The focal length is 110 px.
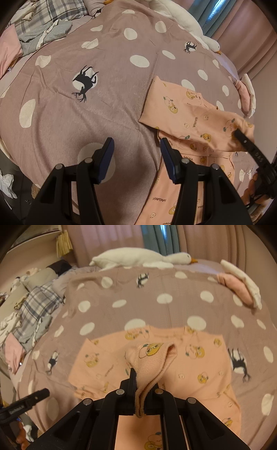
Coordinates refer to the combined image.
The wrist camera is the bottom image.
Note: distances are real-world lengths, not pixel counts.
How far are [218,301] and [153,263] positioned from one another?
1.599 ft

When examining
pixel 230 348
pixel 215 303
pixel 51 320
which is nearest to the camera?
pixel 230 348

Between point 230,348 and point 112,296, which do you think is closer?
point 230,348

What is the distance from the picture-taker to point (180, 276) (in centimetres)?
43.0

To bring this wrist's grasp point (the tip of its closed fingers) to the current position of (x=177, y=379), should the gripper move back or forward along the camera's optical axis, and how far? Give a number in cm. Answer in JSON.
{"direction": "forward", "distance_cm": 7.7}

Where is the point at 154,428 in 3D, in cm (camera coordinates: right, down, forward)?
(2.9, 15.3, 15.0)

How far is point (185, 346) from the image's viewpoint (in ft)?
0.83

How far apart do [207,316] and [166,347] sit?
12.79 inches

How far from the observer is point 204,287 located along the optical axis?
0.39 metres

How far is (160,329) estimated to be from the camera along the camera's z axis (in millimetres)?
311

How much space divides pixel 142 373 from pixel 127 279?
0.55 meters

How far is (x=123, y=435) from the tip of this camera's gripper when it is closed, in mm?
138

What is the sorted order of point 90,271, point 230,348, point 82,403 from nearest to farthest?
point 82,403 → point 230,348 → point 90,271

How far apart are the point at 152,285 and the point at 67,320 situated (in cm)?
46.5

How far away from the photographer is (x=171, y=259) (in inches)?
24.84

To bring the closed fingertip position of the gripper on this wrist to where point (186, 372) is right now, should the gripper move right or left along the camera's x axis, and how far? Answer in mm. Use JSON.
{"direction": "right", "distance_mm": 104}

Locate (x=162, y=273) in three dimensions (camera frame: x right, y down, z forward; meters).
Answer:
(0.125, -0.369, 0.459)

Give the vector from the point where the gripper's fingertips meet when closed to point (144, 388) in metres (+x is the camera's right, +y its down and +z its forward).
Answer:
(0.004, 0.001, -0.043)

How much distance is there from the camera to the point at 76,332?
0.39 meters

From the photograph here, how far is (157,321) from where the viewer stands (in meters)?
0.34

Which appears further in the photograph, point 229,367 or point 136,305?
point 136,305

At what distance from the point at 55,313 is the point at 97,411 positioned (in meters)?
0.88

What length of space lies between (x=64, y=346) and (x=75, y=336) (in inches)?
2.47

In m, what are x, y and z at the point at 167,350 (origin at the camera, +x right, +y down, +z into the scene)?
(0.028, 0.006, 0.099)

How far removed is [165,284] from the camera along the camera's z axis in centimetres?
43.8

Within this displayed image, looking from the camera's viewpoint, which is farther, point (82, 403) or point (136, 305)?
point (136, 305)

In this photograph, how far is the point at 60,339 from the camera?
1.250ft
